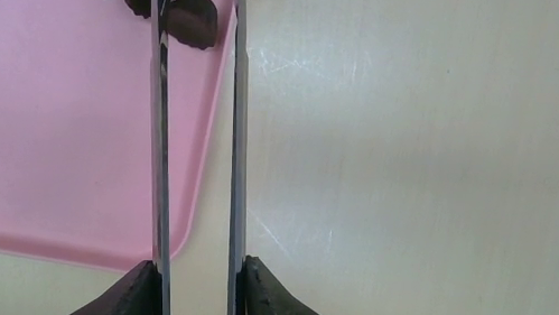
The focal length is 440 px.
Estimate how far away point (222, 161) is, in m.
0.26
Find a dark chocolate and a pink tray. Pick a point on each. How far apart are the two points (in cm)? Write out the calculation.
Dark chocolate: at (193, 18), depth ≈ 21.5 cm
Pink tray: at (3, 63), depth ≈ 23.2 cm
Difference across the image ≈ 10.2 cm
Depth difference = 23.2 − 21.5 = 1.7 cm
Distance = √(difference across the image² + depth difference²) = √(10.2² + 1.7²) = 10.3 cm
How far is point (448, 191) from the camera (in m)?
0.27
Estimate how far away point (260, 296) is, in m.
0.11
